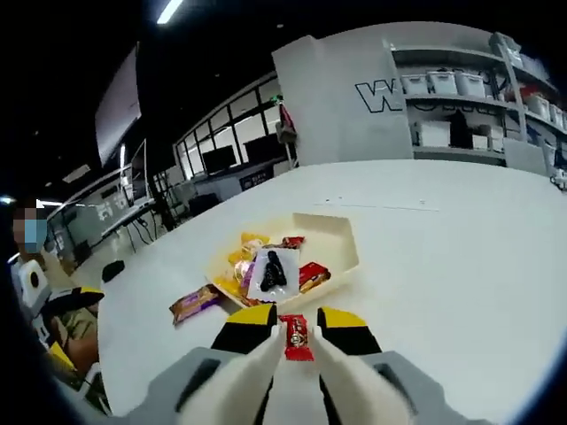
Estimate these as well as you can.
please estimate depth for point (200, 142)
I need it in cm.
approximately 457.4 centimetres
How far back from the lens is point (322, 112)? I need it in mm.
approximately 2253 millimetres
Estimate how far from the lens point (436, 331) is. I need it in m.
approximately 0.110 metres
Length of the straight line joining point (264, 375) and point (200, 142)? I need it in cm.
approximately 577.3 centimetres
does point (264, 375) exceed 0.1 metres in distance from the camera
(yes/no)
no
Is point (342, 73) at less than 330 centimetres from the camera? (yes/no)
yes
